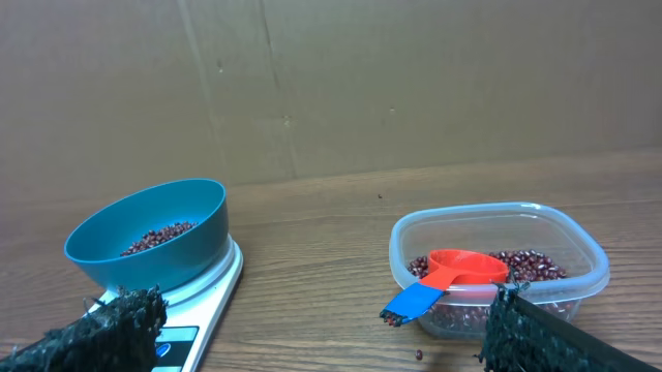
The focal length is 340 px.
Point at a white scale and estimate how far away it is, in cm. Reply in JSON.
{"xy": [199, 300], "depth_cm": 34.7}
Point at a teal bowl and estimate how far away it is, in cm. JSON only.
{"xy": [182, 200], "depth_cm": 44.6}
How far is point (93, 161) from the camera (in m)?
0.704
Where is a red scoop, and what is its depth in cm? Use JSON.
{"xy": [468, 269], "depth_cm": 28.5}
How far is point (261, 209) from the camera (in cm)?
56.4
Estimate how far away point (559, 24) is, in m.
0.495
